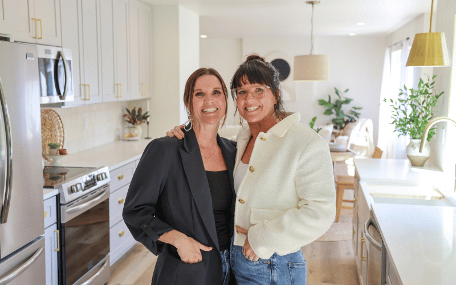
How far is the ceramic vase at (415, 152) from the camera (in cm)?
342.0
